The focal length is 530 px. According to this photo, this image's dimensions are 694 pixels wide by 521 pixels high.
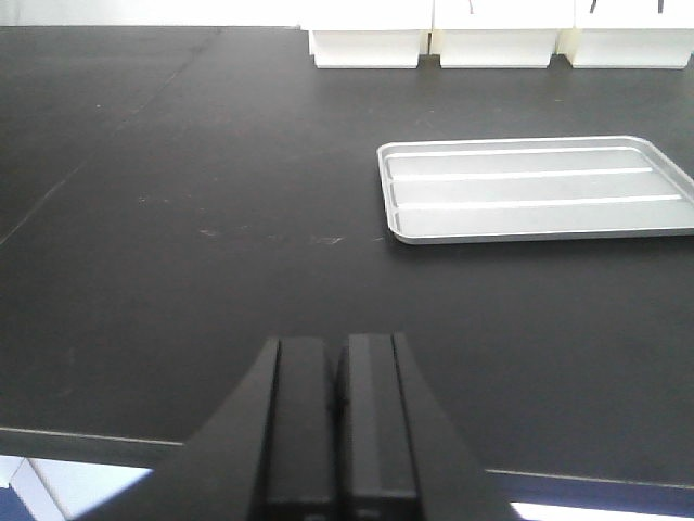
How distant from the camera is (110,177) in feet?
1.519

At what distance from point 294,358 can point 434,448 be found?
37mm

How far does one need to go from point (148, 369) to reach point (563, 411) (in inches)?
8.39

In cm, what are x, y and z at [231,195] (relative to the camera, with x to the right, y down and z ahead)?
(-8.5, -3.5, 43.3)

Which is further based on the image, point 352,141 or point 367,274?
point 352,141

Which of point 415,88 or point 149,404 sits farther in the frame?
point 415,88

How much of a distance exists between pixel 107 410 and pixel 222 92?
44.4 cm

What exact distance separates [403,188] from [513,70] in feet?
1.087

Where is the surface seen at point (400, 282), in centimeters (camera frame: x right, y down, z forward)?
(4.1, 2.7, 34.0)

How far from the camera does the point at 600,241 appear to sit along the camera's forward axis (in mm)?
369

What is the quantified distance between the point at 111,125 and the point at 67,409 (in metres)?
0.366

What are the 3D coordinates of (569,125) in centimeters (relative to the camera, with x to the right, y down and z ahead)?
(22.7, -11.2, 52.5)

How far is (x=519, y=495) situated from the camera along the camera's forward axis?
0.244m

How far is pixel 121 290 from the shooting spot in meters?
0.342

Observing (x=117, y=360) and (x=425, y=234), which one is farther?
(x=425, y=234)

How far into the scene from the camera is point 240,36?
2.730ft

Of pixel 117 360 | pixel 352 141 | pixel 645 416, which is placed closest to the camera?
pixel 645 416

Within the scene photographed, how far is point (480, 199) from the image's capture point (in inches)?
16.19

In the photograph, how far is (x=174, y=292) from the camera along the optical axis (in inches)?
13.35

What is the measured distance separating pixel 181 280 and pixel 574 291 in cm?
24.6

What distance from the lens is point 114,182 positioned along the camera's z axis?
456 millimetres

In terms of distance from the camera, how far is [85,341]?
0.307 metres

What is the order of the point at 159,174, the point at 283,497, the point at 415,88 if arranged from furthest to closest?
1. the point at 415,88
2. the point at 159,174
3. the point at 283,497
